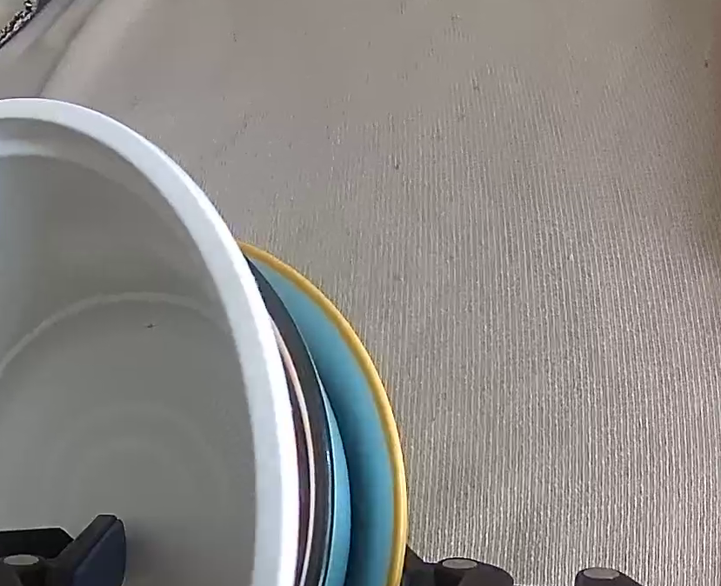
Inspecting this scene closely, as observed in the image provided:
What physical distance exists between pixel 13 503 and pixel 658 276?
0.191m

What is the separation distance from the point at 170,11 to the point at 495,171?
237 mm

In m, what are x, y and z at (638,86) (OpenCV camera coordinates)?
(0.106, -0.079, 0.219)

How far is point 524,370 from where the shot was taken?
183 millimetres

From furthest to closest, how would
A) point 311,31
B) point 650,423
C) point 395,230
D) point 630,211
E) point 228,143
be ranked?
point 311,31 → point 228,143 → point 395,230 → point 630,211 → point 650,423

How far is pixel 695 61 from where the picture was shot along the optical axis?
0.217 m

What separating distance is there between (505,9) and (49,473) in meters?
0.249

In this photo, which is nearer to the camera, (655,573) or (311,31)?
(655,573)

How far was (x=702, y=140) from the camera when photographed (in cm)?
20.1

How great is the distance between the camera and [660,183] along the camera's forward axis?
0.198m

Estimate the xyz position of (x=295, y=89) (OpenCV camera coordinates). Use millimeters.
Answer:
(-26, -89, 272)

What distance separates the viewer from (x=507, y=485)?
17.0 centimetres

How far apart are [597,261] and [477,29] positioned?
0.399 ft

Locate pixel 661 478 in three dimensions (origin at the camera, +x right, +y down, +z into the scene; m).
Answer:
(0.084, 0.046, 0.158)

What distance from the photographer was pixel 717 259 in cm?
18.1

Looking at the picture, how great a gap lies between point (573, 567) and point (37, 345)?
0.147 m

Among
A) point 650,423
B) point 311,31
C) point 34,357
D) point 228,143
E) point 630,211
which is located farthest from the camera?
point 311,31

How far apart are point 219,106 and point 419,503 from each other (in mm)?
197

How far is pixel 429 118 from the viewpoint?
9.46 inches

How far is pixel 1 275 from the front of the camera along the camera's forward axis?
0.408 ft

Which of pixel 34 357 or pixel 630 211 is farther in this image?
pixel 630 211

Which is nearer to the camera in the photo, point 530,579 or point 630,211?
point 530,579

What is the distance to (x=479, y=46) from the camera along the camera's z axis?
252 millimetres
